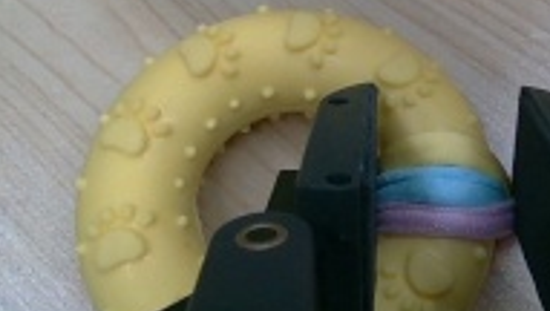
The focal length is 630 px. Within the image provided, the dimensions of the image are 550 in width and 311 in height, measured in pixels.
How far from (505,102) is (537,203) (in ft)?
0.146

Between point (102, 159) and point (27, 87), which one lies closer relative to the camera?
point (102, 159)

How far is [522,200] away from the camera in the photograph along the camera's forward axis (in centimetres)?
8.8

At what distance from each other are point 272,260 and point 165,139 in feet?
0.116

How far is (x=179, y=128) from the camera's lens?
0.097 meters

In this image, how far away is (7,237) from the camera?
126mm

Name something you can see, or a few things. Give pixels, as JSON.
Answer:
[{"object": "ring", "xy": [203, 162]}]

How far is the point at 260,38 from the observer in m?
0.098

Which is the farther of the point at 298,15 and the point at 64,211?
the point at 64,211

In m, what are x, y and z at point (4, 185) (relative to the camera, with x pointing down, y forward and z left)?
(0.005, 0.129, 0.049)

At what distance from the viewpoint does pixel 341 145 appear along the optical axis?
0.081 meters

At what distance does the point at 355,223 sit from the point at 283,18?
40mm

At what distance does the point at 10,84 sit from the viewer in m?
0.135

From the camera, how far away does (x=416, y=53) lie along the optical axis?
9.8 centimetres

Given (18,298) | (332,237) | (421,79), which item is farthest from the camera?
(18,298)

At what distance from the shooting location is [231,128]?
106 mm

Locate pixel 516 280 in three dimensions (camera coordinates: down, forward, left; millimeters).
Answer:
(23, 111, -44)
